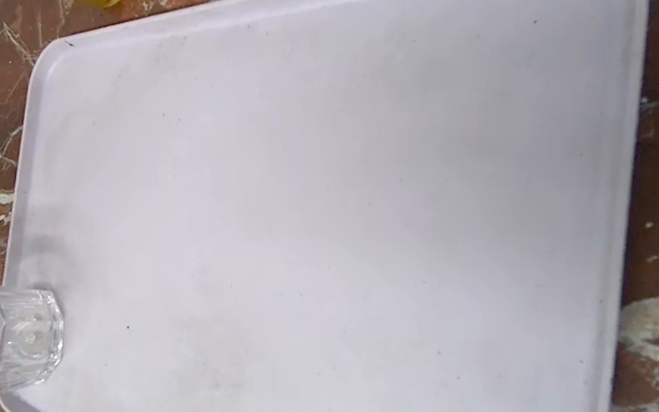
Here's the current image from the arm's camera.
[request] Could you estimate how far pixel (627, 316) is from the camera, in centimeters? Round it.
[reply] Roughly 22 cm
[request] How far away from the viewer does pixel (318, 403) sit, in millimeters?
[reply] Roughly 259 mm
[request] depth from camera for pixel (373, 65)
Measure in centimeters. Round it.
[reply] Roughly 27 cm
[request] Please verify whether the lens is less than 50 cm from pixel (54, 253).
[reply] Yes
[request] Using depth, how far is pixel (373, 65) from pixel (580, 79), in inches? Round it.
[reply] Roughly 3 in
